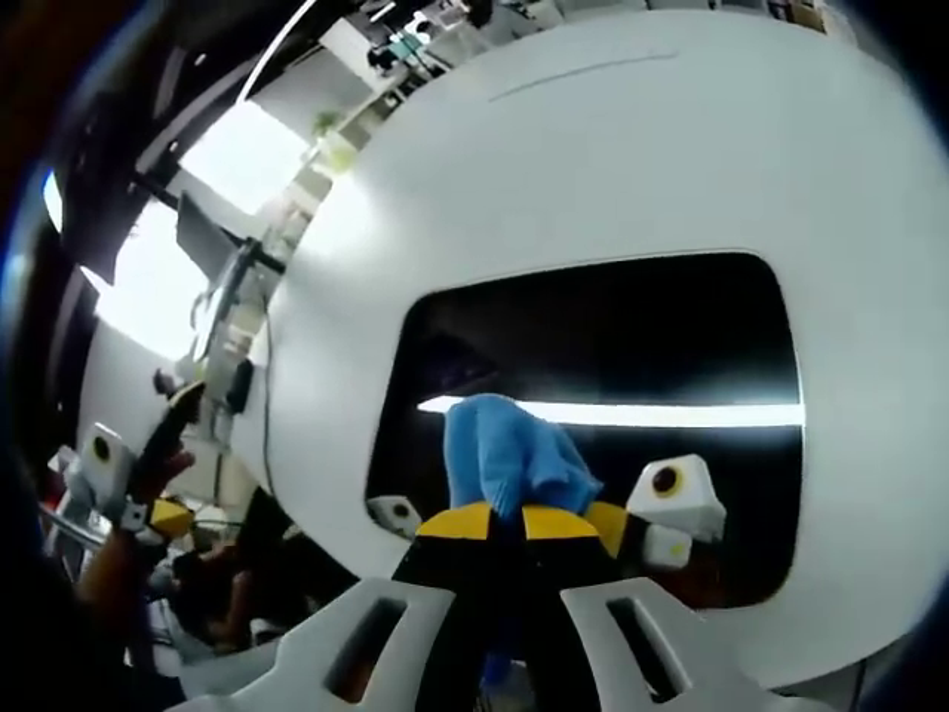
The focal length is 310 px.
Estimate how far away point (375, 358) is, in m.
0.230
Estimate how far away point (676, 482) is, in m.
0.096
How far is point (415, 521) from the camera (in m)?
0.153
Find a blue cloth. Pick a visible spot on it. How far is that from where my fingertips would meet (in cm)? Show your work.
Where the fingertips would meet: pixel (517, 490), depth: about 12.8 cm
Blue cloth: pixel (509, 459), depth: about 10.7 cm
Forward = object depth - fingertip depth = 10.7 - 12.8 = -2.1 cm
Right of the fingertips: about -0.5 cm
Down from the fingertips: about -2.1 cm
Straight-line distance = sqrt(forward^2 + right^2 + down^2) = sqrt((-2.1)^2 + (-0.5)^2 + (-2.1)^2) = 3.0 cm
